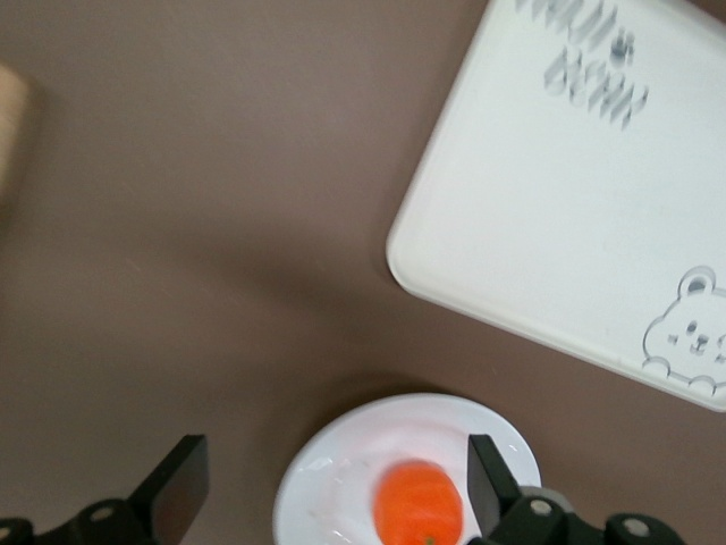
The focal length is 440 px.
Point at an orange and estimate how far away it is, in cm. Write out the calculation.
Pixel: (419, 505)
Endpoints: (373, 502), (461, 502)
Size in the image = 461 - 373 = 88 px
Actual size ≈ 7.3 cm
Distance = focal length × actual size / size in the image = 440 × 7.3 / 88 = 36.5 cm
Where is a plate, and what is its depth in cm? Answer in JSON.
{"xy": [329, 484], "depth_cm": 37.6}
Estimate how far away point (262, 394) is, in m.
0.355
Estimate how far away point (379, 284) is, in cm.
34.7
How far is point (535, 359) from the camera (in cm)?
38.1
